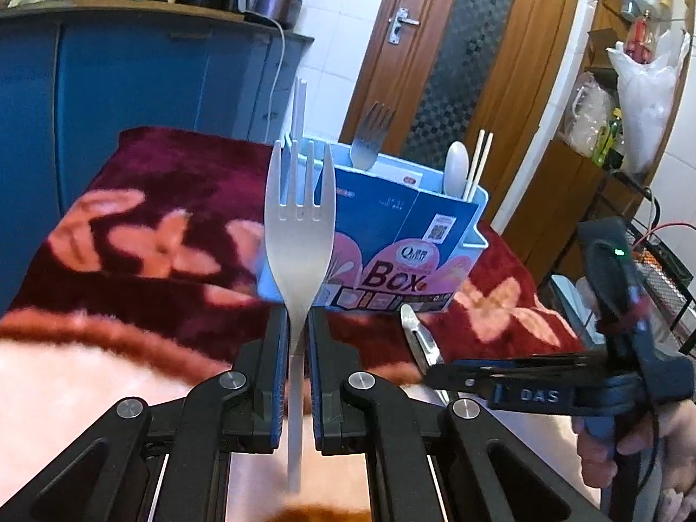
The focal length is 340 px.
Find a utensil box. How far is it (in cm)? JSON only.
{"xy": [405, 244], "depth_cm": 23.0}
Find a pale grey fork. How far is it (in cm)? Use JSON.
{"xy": [372, 129], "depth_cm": 25.4}
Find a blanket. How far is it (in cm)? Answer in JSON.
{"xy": [137, 296], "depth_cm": 21.7}
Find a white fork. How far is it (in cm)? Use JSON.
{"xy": [300, 232], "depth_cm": 13.4}
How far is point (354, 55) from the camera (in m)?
1.384
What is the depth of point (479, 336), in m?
0.272
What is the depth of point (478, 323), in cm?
28.6
